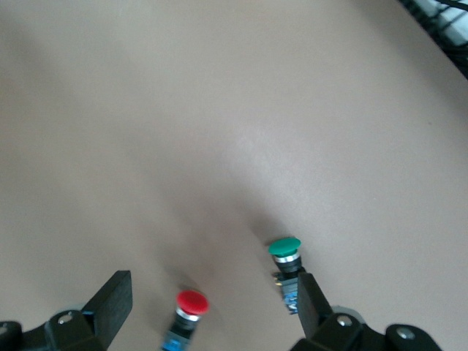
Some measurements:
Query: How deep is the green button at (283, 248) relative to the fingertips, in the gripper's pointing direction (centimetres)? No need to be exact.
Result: 15 centimetres
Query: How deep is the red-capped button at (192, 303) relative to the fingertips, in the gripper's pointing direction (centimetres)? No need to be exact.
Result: 15 centimetres
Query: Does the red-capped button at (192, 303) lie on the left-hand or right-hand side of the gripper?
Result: left
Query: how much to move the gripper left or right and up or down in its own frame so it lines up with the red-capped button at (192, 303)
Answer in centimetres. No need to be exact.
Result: 4 centimetres to the left and 10 centimetres down
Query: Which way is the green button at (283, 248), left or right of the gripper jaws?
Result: right
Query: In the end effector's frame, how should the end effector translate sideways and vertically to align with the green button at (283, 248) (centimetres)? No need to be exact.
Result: 7 centimetres to the right and 4 centimetres down
